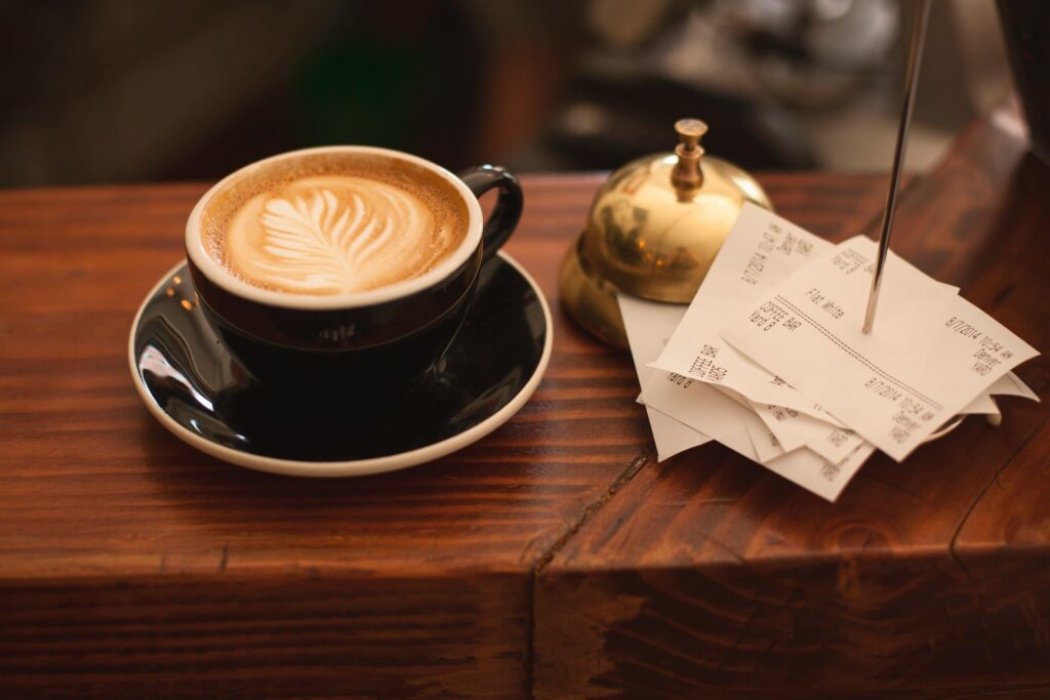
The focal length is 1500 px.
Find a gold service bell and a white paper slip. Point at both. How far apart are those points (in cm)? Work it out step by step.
Gold service bell: at (653, 232), depth ≈ 56.5 cm
White paper slip: at (885, 359), depth ≈ 52.1 cm
Offset across the image ≈ 9.0 cm
Depth offset = 56.5 - 52.1 = 4.4 cm
Straight-line distance = sqrt(offset across the image^2 + depth offset^2) = sqrt(9.0^2 + 4.4^2) = 10.0 cm
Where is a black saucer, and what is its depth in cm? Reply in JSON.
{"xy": [334, 410], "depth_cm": 53.0}
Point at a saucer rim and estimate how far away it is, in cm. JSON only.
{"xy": [346, 465], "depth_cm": 49.3}
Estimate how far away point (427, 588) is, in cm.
49.4
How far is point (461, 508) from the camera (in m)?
0.511
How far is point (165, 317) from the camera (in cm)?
56.4
